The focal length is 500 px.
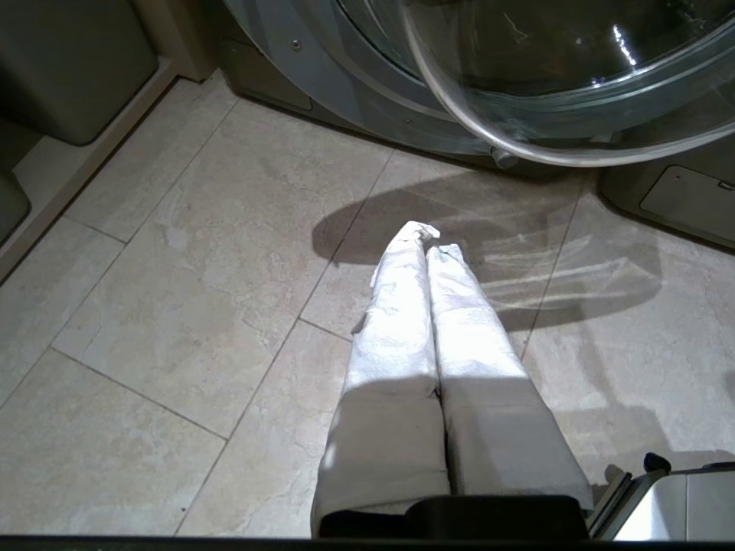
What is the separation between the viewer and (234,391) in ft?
2.441

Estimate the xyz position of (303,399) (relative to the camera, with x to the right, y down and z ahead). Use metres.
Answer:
(-0.094, 0.182, 0.732)

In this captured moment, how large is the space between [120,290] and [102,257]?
0.077 m

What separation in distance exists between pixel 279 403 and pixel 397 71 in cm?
50.1

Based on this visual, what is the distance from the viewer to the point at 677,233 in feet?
2.670

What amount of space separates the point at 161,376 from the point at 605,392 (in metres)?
0.658

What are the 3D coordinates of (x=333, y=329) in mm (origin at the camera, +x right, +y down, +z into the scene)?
(-54, 84, 779)

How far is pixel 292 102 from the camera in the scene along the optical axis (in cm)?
94.0

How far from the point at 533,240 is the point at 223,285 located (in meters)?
0.518

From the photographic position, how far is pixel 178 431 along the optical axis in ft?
2.372

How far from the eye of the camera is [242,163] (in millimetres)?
938

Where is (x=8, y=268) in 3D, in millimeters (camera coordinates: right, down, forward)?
(-601, -12, 841)

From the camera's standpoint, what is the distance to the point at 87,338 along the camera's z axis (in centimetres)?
79.6

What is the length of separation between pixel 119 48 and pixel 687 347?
41.73 inches

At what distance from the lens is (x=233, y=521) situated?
26.11 inches

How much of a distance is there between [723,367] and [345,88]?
2.227ft

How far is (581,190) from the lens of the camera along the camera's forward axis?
0.862 metres

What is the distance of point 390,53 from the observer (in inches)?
15.94
